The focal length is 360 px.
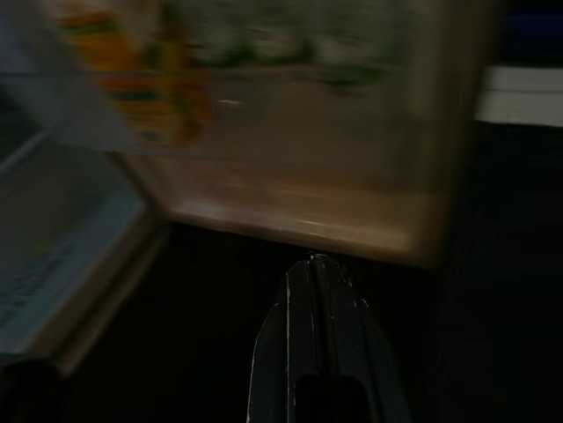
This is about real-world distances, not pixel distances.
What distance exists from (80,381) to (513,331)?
18.44 inches

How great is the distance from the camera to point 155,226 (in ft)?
1.766

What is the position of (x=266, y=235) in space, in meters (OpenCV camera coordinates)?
(-0.020, 0.038, 0.467)

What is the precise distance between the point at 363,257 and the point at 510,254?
15.0cm

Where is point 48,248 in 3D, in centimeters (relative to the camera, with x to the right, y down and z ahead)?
(-30.5, 5.4, 46.4)

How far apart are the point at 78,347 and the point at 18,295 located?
0.098 meters

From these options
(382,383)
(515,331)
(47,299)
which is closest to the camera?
(382,383)

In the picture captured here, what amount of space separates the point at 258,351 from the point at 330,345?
0.053ft

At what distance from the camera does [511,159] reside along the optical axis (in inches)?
17.74

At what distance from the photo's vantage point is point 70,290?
1.537 ft

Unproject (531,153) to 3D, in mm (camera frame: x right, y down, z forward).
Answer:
(314, -66, 448)

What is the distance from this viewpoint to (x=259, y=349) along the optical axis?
0.257ft

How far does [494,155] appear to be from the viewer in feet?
1.520

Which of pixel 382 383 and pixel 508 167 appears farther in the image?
pixel 508 167

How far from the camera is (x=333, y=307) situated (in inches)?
3.28

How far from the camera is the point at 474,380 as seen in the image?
1.012 feet

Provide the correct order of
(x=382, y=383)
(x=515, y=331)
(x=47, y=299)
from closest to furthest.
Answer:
(x=382, y=383), (x=515, y=331), (x=47, y=299)

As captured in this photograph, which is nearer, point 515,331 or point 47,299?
point 515,331

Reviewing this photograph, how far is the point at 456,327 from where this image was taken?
1.113 feet

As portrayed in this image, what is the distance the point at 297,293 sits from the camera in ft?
0.290

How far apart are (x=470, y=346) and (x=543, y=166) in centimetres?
25.0

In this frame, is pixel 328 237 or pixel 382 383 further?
pixel 328 237

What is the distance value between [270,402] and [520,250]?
392 millimetres
